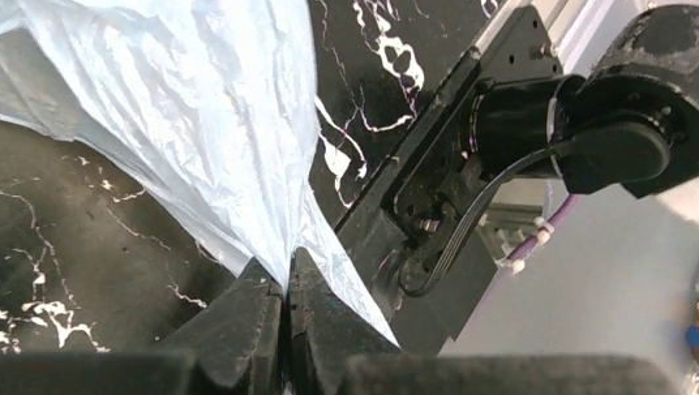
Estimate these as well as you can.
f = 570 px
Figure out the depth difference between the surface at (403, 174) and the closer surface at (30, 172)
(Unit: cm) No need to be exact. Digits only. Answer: 14
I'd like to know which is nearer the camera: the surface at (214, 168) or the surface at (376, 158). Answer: surface at (214, 168)
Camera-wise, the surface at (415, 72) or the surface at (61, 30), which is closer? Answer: surface at (61, 30)
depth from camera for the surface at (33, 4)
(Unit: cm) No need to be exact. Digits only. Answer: 16
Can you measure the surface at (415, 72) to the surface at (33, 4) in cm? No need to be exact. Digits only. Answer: 23
